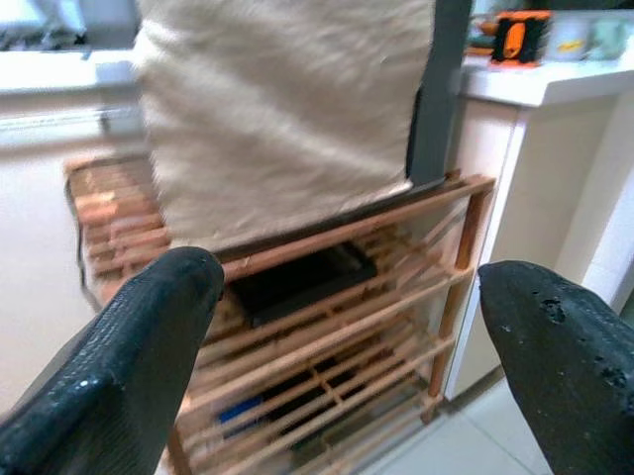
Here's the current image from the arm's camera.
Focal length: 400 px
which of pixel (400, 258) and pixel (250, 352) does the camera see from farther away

pixel (400, 258)

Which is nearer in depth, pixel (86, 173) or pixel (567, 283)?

pixel (567, 283)

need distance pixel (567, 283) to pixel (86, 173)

74.3 cm

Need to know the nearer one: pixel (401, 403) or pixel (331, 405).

pixel (331, 405)

